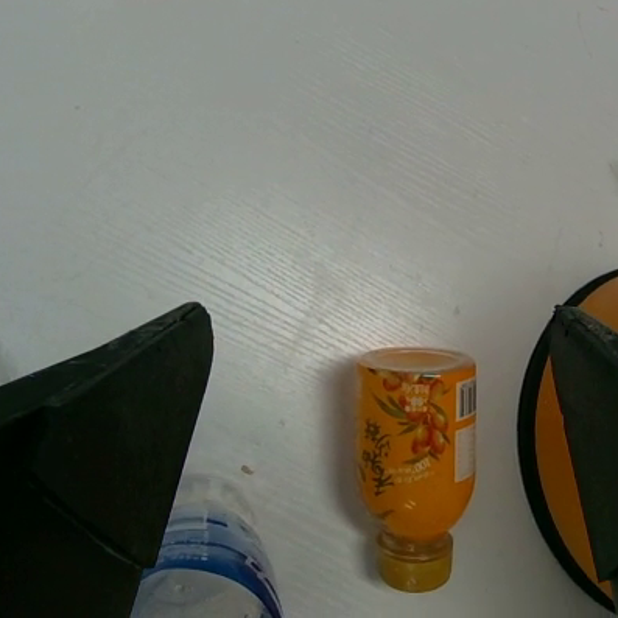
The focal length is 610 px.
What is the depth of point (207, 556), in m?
0.182
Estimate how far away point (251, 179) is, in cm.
35.9
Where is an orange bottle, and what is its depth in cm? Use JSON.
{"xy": [414, 453], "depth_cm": 28.9}
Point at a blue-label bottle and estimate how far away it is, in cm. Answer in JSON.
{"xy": [209, 565], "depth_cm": 17.6}
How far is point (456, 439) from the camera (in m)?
0.295
